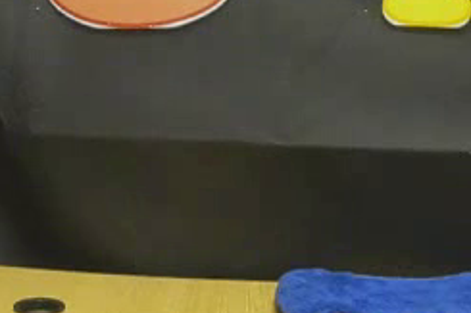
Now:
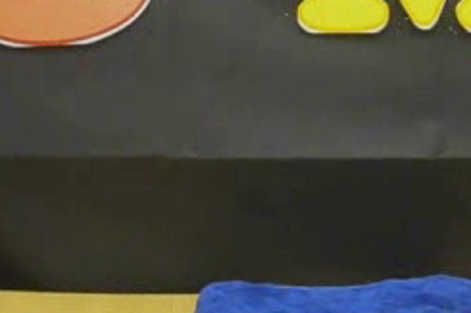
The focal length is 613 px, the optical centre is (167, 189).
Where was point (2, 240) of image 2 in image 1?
[82, 221]
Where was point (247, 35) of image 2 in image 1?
[331, 25]
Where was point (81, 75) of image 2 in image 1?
[165, 59]
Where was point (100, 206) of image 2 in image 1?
[182, 191]
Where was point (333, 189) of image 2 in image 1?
[414, 181]
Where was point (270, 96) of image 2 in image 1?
[355, 87]
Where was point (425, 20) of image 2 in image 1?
out of view
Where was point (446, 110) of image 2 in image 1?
out of view
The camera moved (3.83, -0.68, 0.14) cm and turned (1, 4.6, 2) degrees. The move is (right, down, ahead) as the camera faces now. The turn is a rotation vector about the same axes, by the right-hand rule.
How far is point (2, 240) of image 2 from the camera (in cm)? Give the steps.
In image 1: (82, 221)
Lens distortion: too large to triangulate
Estimated depth ≈ 74.8 cm
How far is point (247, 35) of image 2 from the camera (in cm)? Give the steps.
In image 1: (331, 25)
Lens distortion: too large to triangulate
Estimated depth ≈ 68.8 cm
